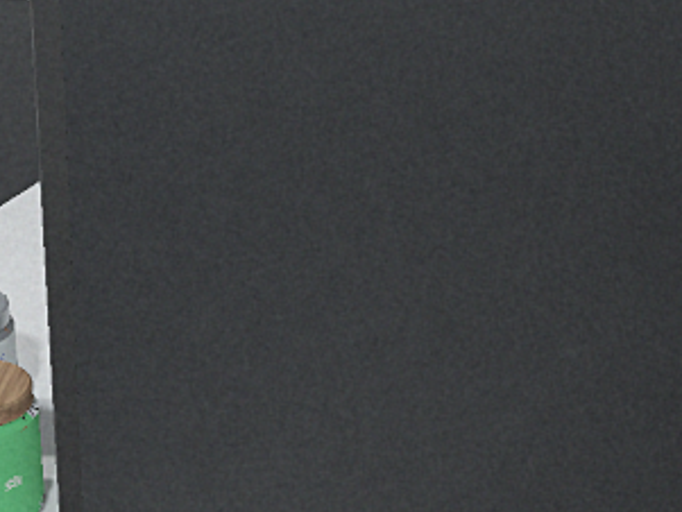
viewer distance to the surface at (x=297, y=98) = 38 cm
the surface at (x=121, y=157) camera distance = 37 cm
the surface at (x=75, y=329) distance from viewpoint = 39 cm
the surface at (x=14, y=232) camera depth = 116 cm
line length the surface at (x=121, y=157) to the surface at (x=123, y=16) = 5 cm
